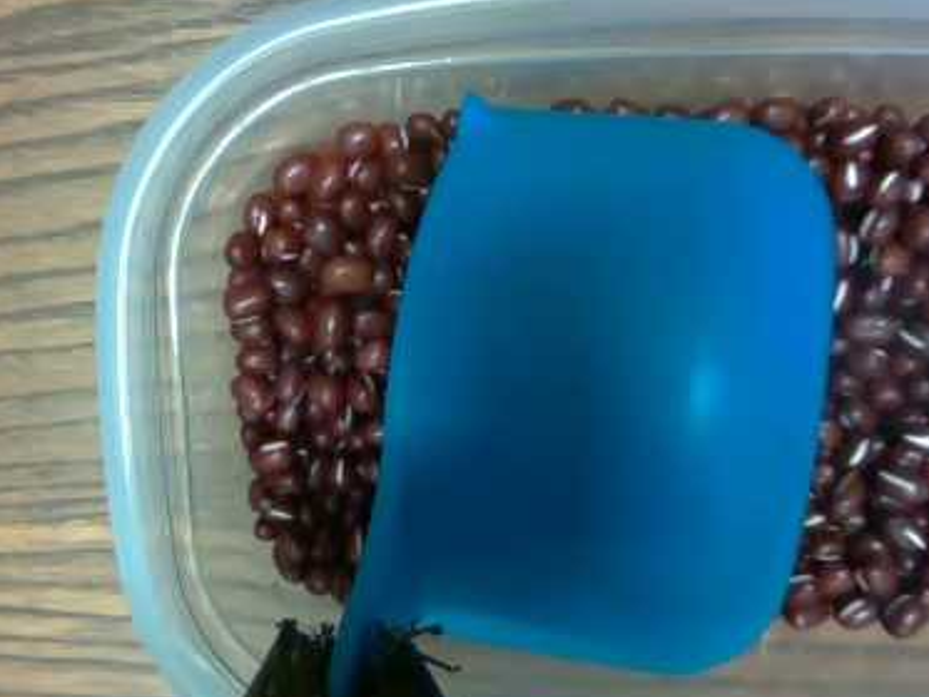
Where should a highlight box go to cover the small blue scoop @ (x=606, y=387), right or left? Right.
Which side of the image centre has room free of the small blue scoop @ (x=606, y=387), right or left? Left.
